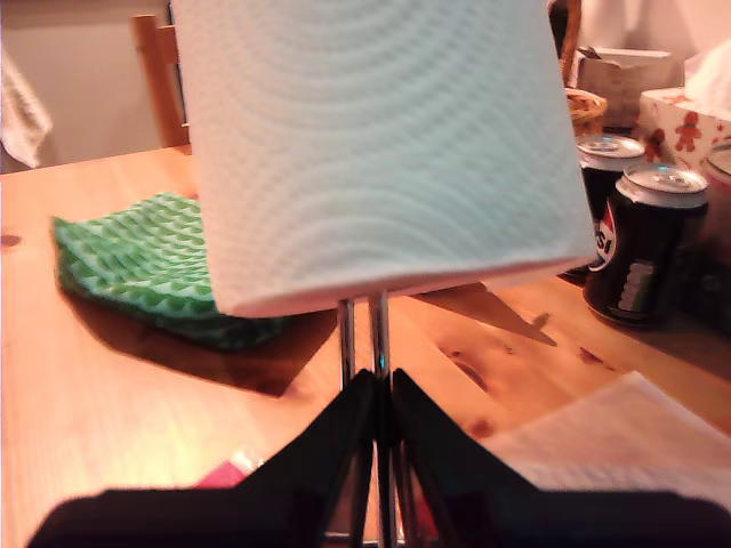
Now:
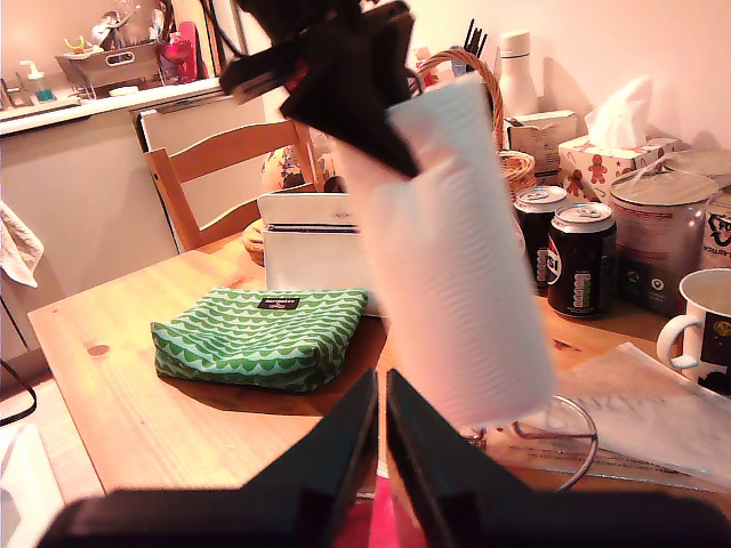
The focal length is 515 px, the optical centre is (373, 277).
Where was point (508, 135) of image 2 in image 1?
[579, 69]
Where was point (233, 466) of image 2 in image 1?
[88, 434]
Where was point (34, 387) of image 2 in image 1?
hidden
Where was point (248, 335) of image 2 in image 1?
[179, 258]
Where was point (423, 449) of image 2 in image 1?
on the gripper
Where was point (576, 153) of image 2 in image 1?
[663, 106]
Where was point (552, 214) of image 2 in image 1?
[619, 173]
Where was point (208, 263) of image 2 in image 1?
[180, 165]
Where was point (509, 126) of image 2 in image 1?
[583, 57]
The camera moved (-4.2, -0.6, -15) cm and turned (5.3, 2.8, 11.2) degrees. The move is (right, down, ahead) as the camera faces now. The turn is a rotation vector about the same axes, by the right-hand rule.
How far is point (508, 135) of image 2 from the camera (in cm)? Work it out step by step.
In image 1: (579, 69)
Lens distortion: small
With the camera's turn undone = (579, 69) rotated by (-5.3, -2.8, -11.2) degrees = (507, 94)
Disparity in y = 94 - 135 = -41 px
Pixels from centre = 94 - 277 = -183 px
Depth = (focal length * move down - pixels from centre * move ahead) / disparity = (515 * (-0.6) - (-183) * (-15)) / (-41) = (-309 - 2745) / (-41) = -3054 / (-41) = 74.5 cm
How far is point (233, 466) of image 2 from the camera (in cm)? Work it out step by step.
In image 1: (88, 434)
Lens distortion: small
With the camera's turn undone = (88, 434) rotated by (-5.3, -2.8, -11.2) degrees = (86, 552)
Disparity in x = 86 - 233 = -147 px
Pixels from centre = 86 - 373 = -287 px
Depth = (focal length * move right - pixels from centre * move ahead) / disparity = (515 * (-4.2) - (-287) * (-15)) / (-147) = (-2163 - 4305) / (-147) = -6468 / (-147) = 44.0 cm
